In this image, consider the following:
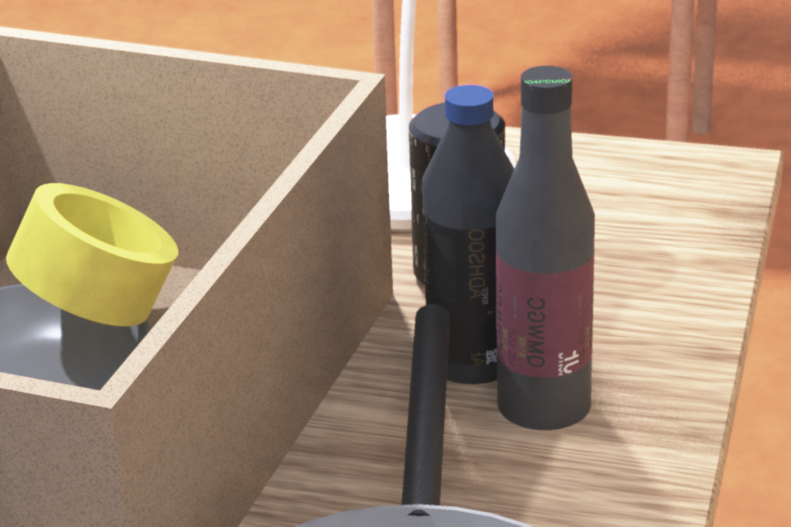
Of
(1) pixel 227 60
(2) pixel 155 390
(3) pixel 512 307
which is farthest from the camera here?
(1) pixel 227 60

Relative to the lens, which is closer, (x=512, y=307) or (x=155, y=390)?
(x=155, y=390)

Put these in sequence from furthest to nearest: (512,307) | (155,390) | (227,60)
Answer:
(227,60) > (512,307) > (155,390)

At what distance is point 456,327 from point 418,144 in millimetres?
140

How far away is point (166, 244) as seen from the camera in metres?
1.321

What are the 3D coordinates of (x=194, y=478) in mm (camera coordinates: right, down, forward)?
(-112, 119, 1110)

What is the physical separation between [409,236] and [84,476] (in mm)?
496

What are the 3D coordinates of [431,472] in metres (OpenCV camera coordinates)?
(0.020, 0.119, 1.144)

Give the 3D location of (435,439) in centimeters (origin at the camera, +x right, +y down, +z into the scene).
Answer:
(2.3, 10.2, 116.4)

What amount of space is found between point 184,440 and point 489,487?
8.37 inches

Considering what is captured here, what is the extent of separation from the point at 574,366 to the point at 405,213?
271mm

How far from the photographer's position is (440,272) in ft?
4.167

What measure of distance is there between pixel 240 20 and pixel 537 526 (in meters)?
2.284

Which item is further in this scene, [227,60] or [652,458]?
[227,60]

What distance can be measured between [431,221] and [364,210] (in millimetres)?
75

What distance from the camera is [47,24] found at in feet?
11.068

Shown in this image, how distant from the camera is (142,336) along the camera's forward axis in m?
1.312

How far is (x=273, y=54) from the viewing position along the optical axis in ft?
10.627

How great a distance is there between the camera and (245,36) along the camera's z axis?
330.4cm

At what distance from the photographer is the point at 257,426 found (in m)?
1.190

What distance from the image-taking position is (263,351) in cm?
118.1

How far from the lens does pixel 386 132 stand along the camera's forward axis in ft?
4.384

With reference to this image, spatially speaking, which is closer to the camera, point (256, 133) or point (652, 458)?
point (652, 458)
